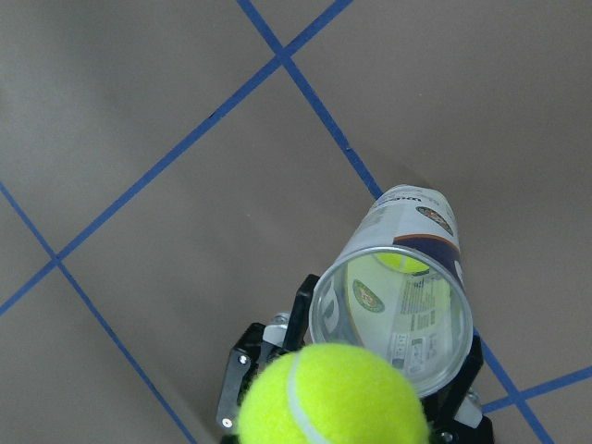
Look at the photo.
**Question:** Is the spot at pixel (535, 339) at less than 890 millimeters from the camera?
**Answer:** Yes

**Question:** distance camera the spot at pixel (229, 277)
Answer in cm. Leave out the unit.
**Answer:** 48.0

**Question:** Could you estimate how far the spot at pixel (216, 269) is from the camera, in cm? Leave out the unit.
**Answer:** 48.2

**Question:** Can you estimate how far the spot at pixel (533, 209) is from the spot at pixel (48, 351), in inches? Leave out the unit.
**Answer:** 25.5

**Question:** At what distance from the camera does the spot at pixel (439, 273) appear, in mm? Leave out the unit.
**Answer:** 198

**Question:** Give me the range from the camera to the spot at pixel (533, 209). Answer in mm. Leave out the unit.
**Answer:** 362

